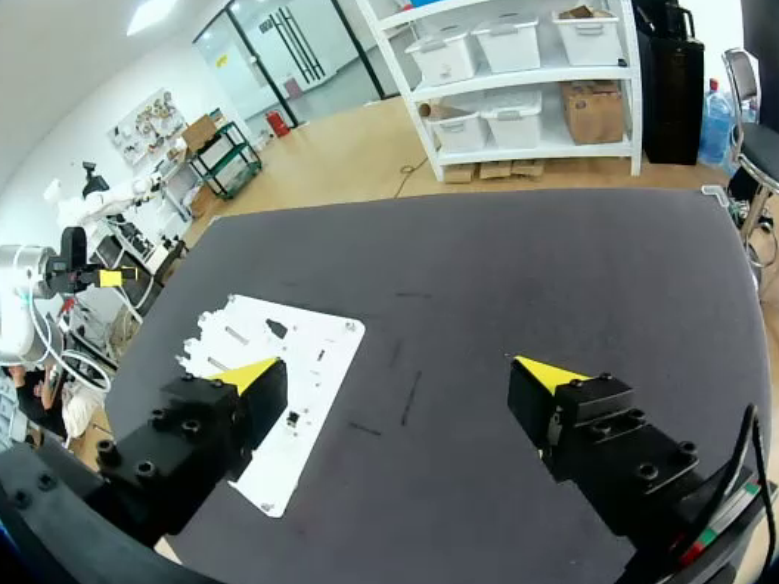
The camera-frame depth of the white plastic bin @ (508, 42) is 39.4 inches.
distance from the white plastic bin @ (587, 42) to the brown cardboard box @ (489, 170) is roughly 32.9 inches
